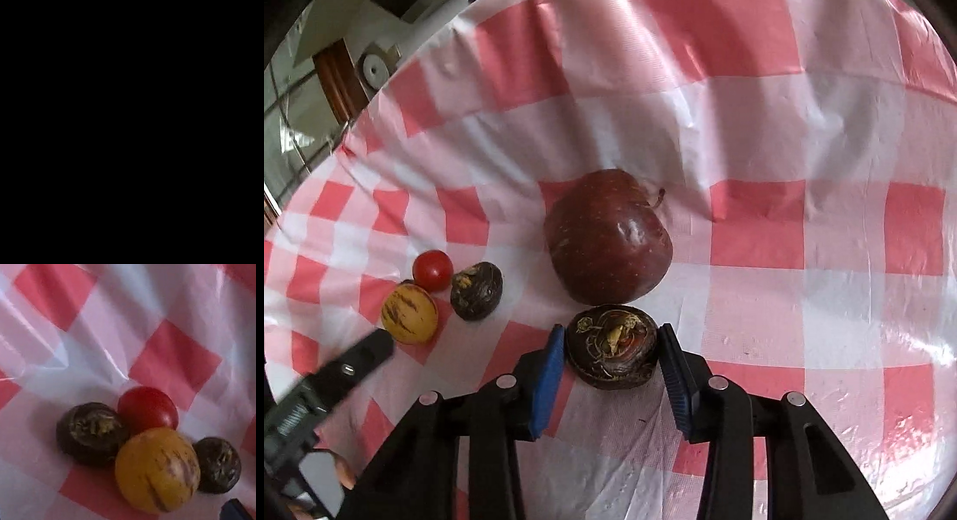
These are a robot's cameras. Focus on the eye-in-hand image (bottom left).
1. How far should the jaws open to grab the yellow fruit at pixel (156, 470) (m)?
0.04 metres
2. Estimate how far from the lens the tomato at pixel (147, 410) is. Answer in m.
0.16 metres
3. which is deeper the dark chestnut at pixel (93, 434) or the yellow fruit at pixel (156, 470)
the dark chestnut
